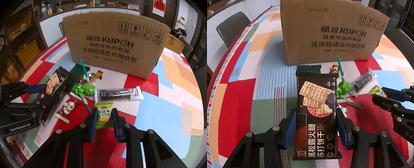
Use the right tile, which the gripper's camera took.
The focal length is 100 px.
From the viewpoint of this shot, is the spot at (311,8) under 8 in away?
Yes
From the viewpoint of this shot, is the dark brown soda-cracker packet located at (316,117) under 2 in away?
No
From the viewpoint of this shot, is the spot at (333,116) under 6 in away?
Yes
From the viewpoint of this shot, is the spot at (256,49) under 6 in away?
No
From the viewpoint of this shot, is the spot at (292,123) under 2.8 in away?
No
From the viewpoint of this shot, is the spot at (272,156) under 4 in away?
Yes
